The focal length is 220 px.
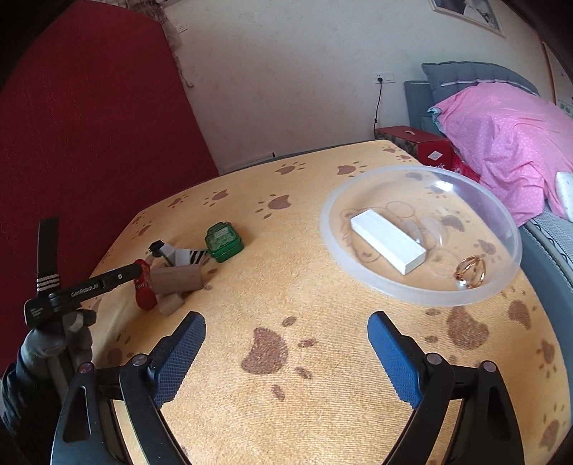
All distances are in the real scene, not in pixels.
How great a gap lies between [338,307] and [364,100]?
5.377ft

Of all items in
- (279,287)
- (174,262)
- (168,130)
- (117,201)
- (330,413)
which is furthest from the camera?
(168,130)

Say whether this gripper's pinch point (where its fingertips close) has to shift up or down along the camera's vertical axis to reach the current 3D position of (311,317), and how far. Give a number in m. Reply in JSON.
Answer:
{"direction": "down", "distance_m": 0.019}

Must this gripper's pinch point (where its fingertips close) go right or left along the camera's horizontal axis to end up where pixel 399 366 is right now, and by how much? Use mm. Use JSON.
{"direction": "right", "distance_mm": 44}

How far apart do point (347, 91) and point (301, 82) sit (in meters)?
0.34

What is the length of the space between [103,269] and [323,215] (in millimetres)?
505

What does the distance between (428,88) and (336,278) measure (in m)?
1.71

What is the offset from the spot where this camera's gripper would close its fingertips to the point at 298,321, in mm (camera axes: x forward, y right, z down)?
(54, 8, 23)

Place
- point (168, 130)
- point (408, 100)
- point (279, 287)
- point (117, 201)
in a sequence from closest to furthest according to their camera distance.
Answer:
point (279, 287) < point (117, 201) < point (168, 130) < point (408, 100)

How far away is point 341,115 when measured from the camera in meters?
1.33

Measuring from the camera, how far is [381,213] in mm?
258

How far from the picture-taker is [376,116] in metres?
1.31

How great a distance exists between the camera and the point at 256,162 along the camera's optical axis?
1583mm

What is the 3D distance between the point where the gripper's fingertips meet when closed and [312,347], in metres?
0.05

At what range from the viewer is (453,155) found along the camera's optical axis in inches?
38.02

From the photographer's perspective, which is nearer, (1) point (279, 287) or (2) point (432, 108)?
(1) point (279, 287)

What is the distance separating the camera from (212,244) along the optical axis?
27.6cm

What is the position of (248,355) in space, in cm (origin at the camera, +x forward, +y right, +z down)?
(17.0, -3.4, 8.7)

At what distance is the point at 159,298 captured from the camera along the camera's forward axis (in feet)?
0.77

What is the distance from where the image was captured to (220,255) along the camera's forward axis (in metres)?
0.27

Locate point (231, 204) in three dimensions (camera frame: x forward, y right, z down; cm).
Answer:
(38.9, -10.4, -8.8)

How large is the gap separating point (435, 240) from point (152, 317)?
0.35 m

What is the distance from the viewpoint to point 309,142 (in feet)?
4.84

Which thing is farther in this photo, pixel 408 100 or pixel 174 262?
pixel 408 100

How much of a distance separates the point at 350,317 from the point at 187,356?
13.0 centimetres

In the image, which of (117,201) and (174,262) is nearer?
(174,262)

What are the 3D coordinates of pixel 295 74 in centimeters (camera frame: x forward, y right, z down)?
(115.5, 5.3, -121.9)
